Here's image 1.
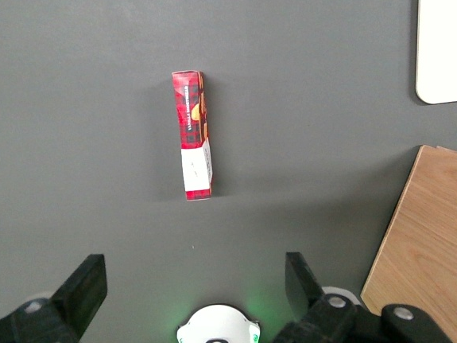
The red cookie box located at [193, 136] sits 34.2 centimeters from the gripper's fingertips.
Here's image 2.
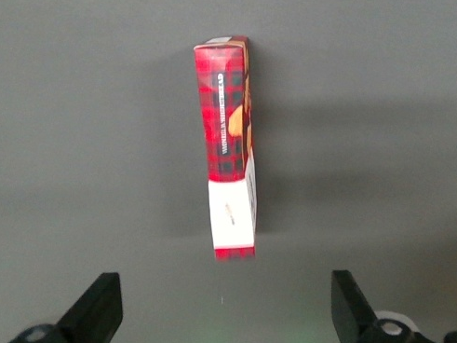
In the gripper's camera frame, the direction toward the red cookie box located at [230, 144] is up.
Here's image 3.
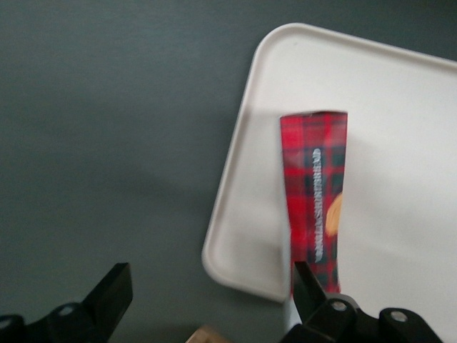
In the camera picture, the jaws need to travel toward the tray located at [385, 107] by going up.
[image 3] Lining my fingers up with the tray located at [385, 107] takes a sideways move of 15.6 centimeters right.
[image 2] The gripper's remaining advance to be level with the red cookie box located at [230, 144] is 16.0 centimeters.
